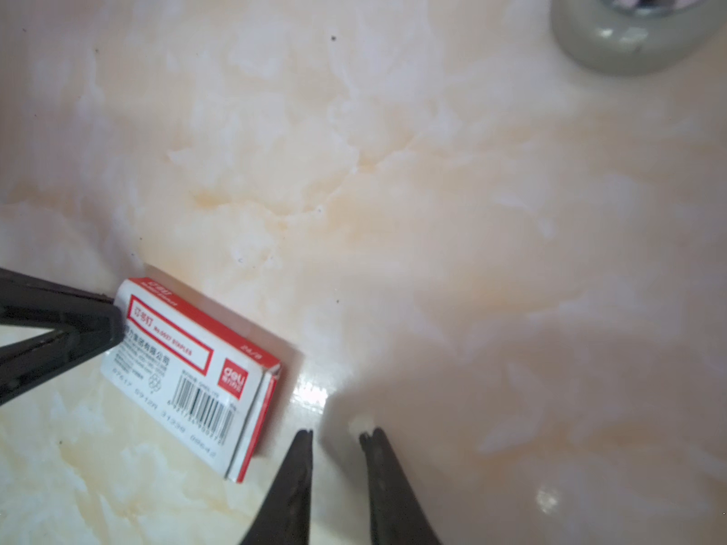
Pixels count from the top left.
How far is the spot at pixel (x=172, y=293) away from the box near (x=188, y=363)? Tell me briefly.
Answer: Looks like 2.9 cm.
Could you tell me how far apart the spot at pixel (x=212, y=93) and the spot at pixel (x=508, y=104) really are? Tell me briefly.
Answer: Estimated: 9.9 cm.
The spot at pixel (x=508, y=104) vs the spot at pixel (x=156, y=66), which is nearer the lens? Tell me briefly.
Answer: Should be the spot at pixel (x=508, y=104).
